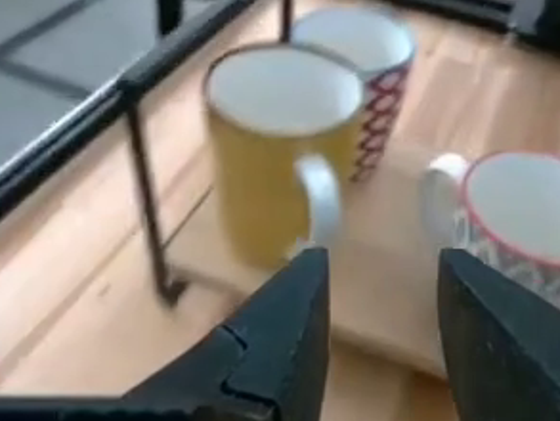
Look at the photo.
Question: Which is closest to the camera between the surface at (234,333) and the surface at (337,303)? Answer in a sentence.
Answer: Checking the surface at (234,333) against the surface at (337,303), the one with less depth is the surface at (234,333).

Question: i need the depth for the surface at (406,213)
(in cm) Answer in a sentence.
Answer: The surface at (406,213) sits 44.4 cm from the camera.

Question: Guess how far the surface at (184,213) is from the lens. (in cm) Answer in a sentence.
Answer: The depth of the surface at (184,213) is 50.2 cm.

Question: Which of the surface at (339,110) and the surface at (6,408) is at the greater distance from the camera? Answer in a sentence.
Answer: Of the two, the surface at (339,110) and the surface at (6,408), the farther is the surface at (339,110).

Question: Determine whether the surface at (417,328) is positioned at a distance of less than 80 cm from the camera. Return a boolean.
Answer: True

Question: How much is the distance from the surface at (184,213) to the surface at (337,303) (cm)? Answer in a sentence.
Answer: The estimated distance from the surface at (337,303) to the surface at (184,213) is 17.0 cm.

